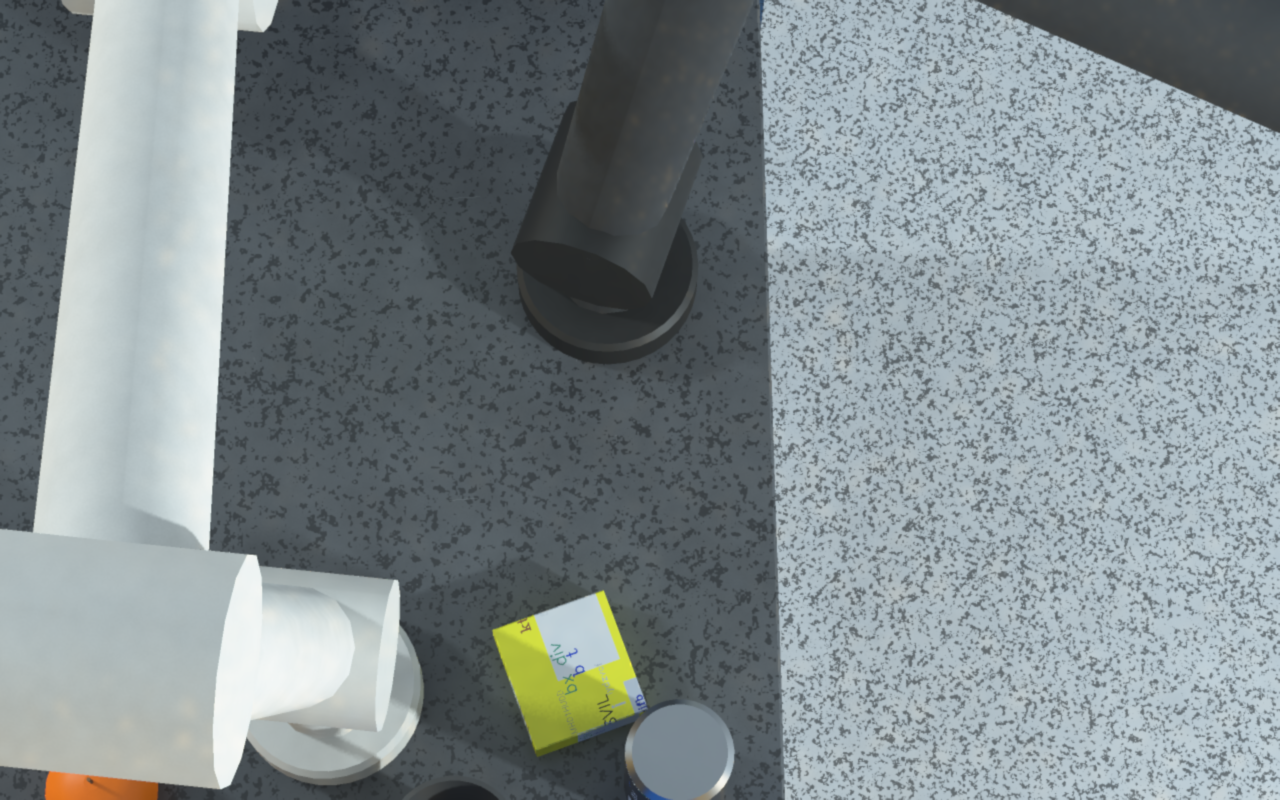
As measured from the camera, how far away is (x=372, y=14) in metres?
1.759

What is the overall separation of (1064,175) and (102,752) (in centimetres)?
167.5

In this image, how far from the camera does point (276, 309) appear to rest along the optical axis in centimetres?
169.0

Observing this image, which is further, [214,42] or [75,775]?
[75,775]

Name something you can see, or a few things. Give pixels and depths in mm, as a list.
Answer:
- box (570, 673): 1588 mm

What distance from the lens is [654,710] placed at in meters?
1.486

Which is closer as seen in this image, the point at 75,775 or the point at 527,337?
the point at 75,775

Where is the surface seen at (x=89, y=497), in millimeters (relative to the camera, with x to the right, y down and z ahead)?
(-216, 38, 966)

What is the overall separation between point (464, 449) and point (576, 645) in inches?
6.39

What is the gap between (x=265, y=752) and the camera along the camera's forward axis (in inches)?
61.56

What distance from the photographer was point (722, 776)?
4.837 ft

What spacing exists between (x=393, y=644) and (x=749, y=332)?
0.357 metres

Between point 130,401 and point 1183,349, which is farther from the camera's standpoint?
point 1183,349

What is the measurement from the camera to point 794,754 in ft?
7.410

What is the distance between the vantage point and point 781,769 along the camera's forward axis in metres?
1.598

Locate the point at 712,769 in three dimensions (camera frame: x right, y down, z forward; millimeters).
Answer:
(44, 222, 1475)

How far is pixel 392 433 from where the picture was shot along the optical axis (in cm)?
166.4

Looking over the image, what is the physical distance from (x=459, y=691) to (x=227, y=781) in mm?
658
